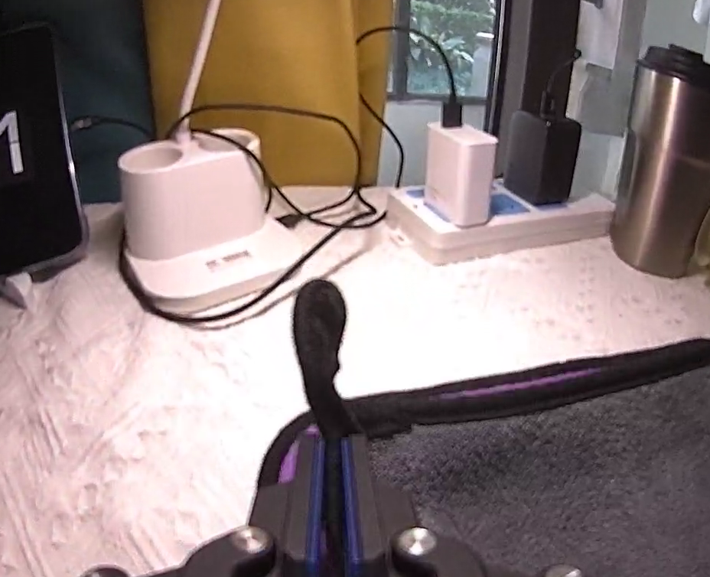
Query: From the camera, how far is the point near (194, 222) (cm)?
Result: 27.0
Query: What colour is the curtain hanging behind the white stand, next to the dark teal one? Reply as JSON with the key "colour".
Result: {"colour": "yellow"}
Query: How much farther away does point (350, 132) sit than point (115, 563) (cm)?
Result: 17.2
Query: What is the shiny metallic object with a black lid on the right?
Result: It is a stainless steel tumbler or travel mug.
Query: In this photo, does point (620, 428) lie less than 27 cm from the point the shot was taken from?
Result: yes
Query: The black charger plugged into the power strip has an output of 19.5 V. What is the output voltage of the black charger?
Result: 19.5 V
Query: Estimate how far from the lens the dark grey towel near (638, 497) is. Give it in cm.
Result: 11.8
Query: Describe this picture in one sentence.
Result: A gripper holds part of a black-edged dark grey cloth over a white-covered table, with a white lamp-like stand, a power strip with chargers, a metallic tumbler and a dark screen behind it.
